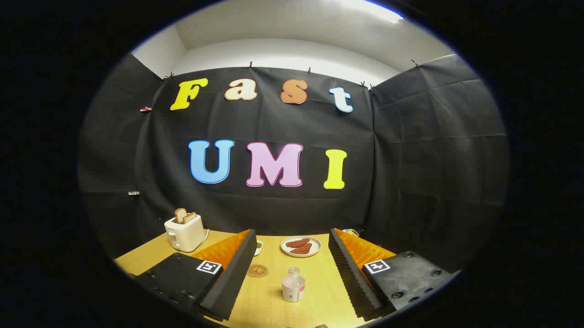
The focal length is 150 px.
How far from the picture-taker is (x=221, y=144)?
850mm

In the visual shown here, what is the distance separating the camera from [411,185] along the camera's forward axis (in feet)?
2.44

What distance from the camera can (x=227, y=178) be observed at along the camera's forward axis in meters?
0.85

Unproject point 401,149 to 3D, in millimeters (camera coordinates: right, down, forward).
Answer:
(726, -161, 836)

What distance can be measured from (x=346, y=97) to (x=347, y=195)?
883 mm

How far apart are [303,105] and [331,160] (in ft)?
1.60

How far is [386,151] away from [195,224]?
51.47 inches

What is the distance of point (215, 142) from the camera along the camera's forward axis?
0.84 metres

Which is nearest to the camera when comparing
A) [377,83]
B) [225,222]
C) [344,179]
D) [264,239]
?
[264,239]

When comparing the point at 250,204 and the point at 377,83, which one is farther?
the point at 377,83

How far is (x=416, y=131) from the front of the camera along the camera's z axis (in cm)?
71.3

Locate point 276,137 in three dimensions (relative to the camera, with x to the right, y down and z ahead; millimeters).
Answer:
(-126, -237, 920)

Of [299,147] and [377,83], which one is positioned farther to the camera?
[377,83]

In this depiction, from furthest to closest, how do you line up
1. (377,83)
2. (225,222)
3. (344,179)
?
(377,83) > (344,179) > (225,222)

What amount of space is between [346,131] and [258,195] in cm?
79.2

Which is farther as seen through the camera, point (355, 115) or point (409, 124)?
point (355, 115)

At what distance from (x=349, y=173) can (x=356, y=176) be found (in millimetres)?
63

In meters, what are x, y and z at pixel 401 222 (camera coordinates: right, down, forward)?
(0.700, 0.403, 0.750)

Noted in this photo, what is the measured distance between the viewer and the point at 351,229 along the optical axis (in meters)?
0.96

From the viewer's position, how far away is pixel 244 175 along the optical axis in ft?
2.87

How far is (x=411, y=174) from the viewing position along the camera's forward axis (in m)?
0.76

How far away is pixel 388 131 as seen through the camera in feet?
3.10

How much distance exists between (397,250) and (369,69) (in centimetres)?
198.5
